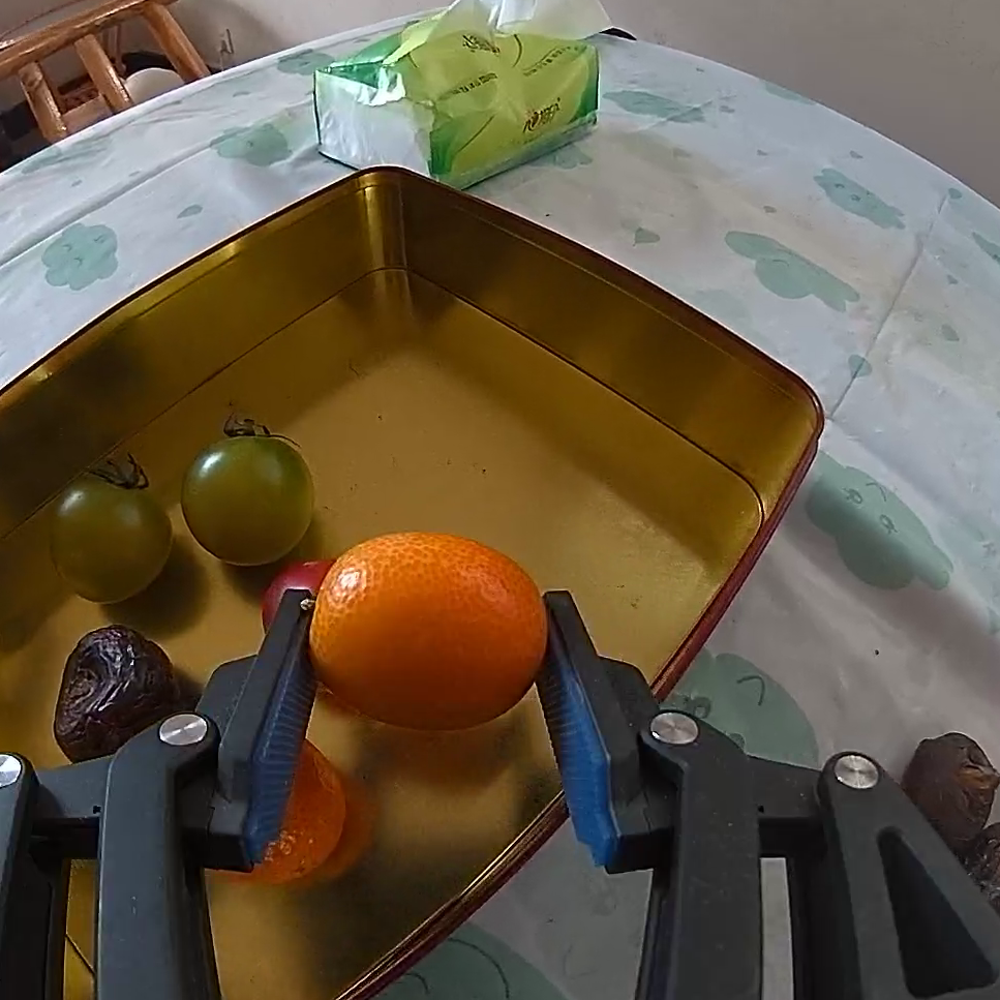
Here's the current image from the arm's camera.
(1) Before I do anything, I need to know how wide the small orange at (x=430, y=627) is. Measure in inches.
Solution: approx. 1.5 inches
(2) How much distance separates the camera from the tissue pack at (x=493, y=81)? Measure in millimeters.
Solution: approx. 270 millimeters
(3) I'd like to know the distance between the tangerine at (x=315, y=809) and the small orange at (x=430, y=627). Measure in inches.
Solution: approx. 2.1 inches
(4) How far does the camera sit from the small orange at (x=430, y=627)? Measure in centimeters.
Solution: approx. 9.8 centimeters
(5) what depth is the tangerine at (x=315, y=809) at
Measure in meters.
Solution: approx. 0.114 meters
